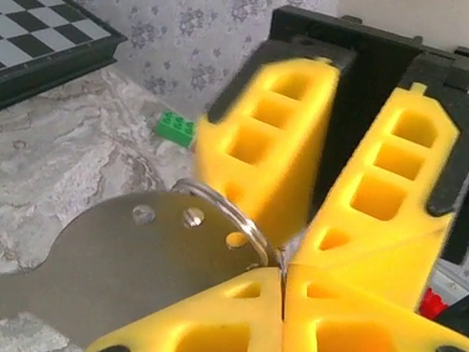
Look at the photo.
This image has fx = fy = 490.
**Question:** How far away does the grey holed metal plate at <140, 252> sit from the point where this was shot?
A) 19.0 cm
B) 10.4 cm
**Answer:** B

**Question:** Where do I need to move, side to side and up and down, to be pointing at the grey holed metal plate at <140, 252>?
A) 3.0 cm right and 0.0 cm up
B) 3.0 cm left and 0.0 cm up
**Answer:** B

